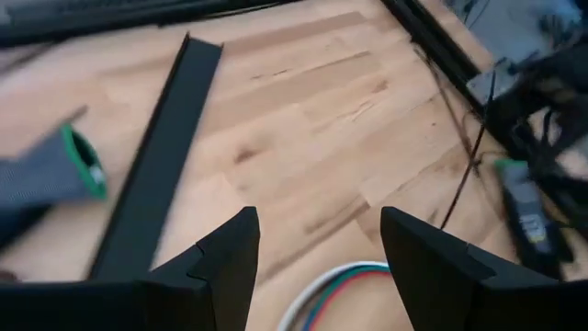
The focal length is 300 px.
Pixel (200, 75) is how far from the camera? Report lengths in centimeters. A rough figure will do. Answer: 39 centimeters
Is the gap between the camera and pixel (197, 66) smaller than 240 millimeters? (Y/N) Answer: N
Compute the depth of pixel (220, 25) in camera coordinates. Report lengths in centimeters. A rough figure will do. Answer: 44 centimeters
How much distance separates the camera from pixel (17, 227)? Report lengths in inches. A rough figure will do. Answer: 10 inches
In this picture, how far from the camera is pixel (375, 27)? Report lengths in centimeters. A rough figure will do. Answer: 57 centimeters
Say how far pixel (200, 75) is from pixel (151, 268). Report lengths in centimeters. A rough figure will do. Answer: 24 centimeters
